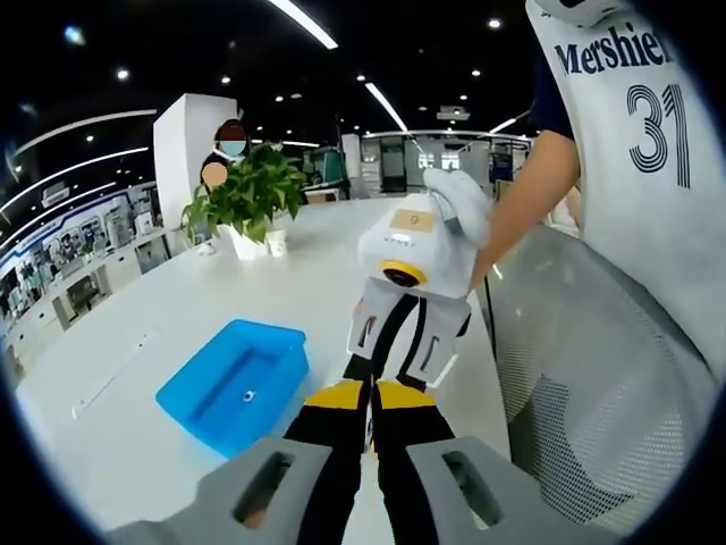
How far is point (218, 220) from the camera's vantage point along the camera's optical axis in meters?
0.594

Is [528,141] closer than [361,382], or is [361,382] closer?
[361,382]

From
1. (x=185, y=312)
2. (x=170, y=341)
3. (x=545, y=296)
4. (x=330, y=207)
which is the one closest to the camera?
(x=545, y=296)

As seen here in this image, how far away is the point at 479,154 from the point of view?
15.562 ft

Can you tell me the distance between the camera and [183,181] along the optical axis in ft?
7.396

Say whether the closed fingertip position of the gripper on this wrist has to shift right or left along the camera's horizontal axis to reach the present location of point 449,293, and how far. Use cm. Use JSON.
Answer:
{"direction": "right", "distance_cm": 4.9}

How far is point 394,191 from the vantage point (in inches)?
211.13

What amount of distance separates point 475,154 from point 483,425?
19.625ft

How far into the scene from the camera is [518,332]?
26.1cm

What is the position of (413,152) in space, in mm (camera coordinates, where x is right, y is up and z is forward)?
(1070, 2797, 4967)

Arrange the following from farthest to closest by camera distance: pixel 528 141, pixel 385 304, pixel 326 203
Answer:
1. pixel 528 141
2. pixel 326 203
3. pixel 385 304

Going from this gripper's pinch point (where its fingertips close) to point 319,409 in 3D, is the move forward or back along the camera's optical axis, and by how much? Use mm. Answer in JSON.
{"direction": "back", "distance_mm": 36}

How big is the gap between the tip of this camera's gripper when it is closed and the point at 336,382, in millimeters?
157

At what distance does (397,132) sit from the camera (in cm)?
482.9

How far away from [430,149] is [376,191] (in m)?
1.664

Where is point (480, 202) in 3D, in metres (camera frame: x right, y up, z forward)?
(0.066, 0.042, 0.125)

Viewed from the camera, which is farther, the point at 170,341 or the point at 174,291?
the point at 174,291

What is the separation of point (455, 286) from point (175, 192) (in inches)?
142.29

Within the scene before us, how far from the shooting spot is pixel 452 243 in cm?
13.1

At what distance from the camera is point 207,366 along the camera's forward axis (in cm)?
23.1

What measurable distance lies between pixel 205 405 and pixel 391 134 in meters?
5.813

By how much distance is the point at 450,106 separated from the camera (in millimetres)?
4013

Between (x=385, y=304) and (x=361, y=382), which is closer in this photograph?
(x=361, y=382)

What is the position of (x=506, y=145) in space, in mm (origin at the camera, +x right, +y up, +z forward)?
(3386, 3106, 4490)

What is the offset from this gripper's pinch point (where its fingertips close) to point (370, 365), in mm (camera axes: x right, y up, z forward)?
(-1, -11, 58)

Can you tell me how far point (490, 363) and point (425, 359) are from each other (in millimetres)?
150

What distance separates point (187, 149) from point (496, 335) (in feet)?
11.478
